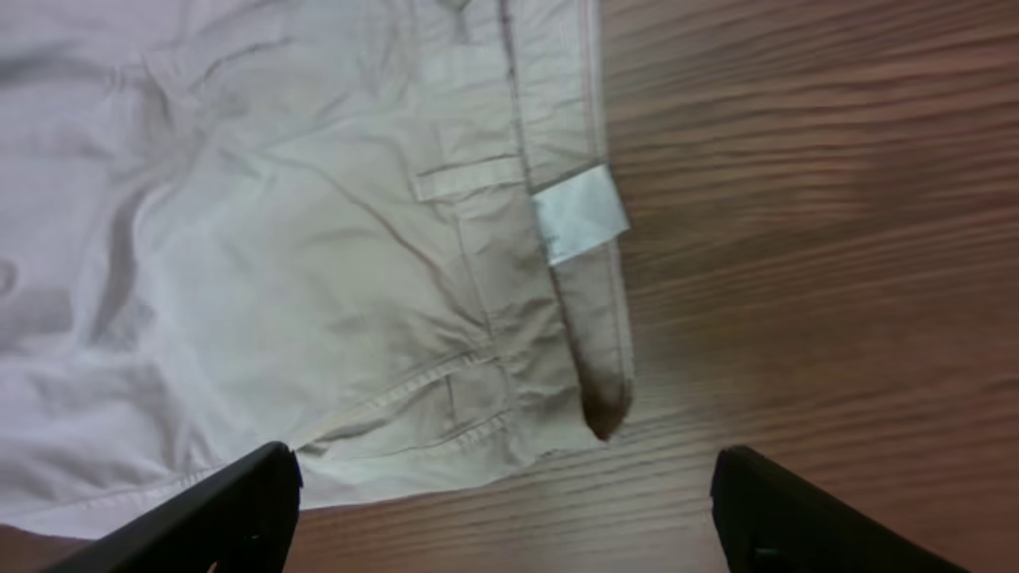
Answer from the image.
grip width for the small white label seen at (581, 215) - 4 cm
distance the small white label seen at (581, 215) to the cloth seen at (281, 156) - 16 cm
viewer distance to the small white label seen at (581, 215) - 26 cm
